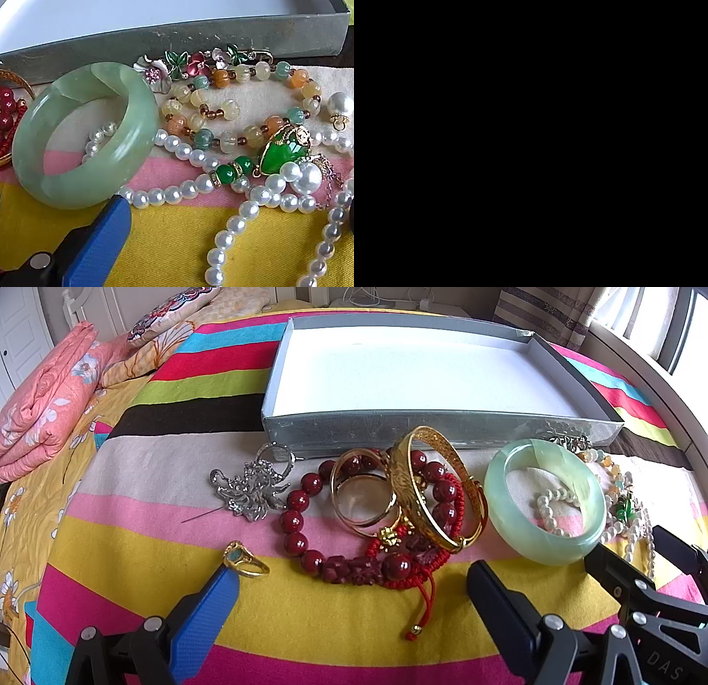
What's the front-to-back distance from the green pendant at column 284, row 153 to the point at column 78, row 47, relative to the camera?
A) 0.05 metres B) 0.19 metres C) 0.09 metres
A

Tell me how far it is between the point at column 19, row 266 and the point at column 254, row 205.
A) 0.24 metres B) 0.17 metres C) 0.11 metres
C

I'm trying to figure out if the point at column 219, row 170 or the point at column 199, row 38 is closer to the camera. Which?
A) the point at column 199, row 38 B) the point at column 219, row 170
B

